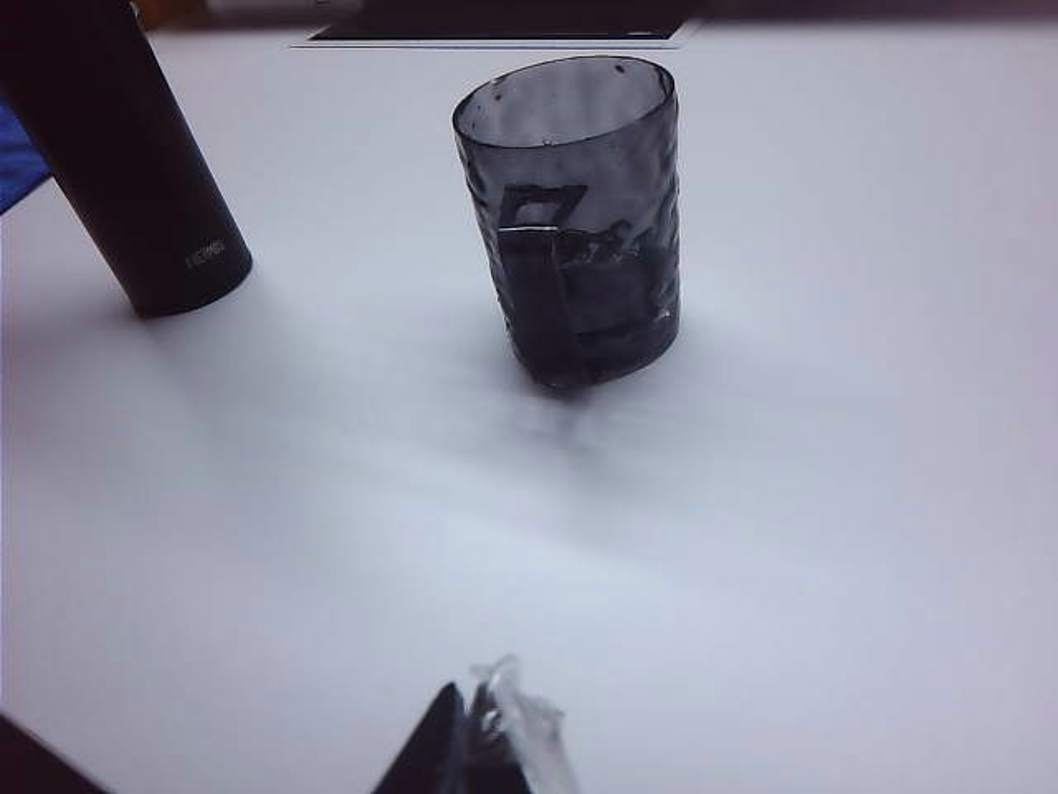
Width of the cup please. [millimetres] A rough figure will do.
71
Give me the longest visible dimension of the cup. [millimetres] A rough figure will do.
121
